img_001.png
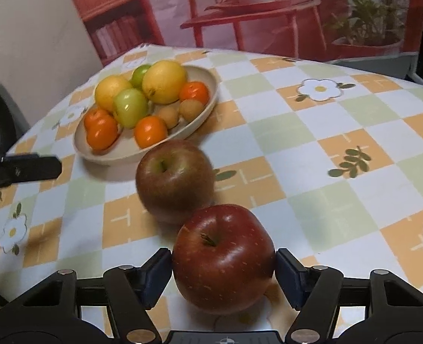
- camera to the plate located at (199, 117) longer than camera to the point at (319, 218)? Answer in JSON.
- {"value": true}
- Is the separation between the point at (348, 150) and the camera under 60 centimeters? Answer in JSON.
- {"value": true}
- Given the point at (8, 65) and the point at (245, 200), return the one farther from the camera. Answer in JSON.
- {"value": "point at (8, 65)"}
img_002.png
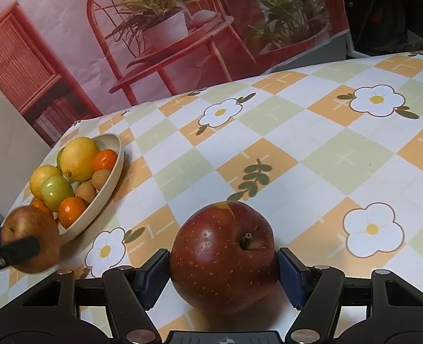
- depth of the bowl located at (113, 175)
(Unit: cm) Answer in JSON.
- {"value_cm": 29.6}
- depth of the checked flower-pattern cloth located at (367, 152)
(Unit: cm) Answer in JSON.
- {"value_cm": 19.5}
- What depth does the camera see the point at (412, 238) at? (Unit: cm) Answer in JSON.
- {"value_cm": 13.4}
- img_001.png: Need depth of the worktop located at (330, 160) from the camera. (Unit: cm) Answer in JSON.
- {"value_cm": 24.0}
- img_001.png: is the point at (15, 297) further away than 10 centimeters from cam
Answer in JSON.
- {"value": true}
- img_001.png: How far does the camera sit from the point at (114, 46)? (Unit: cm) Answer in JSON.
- {"value_cm": 77.3}
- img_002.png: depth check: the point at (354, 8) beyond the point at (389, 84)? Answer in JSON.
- {"value": true}
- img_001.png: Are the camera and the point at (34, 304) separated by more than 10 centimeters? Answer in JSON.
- {"value": false}
